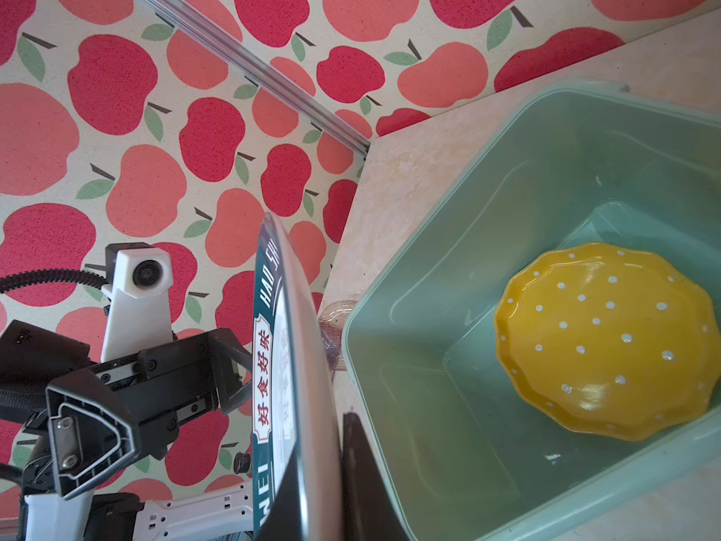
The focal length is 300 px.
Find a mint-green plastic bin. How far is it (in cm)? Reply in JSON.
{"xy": [609, 166], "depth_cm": 31.5}
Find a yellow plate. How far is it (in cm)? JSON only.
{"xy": [611, 352], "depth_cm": 31.8}
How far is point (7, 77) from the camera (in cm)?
53.4
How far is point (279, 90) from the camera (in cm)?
77.9
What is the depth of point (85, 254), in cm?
61.0
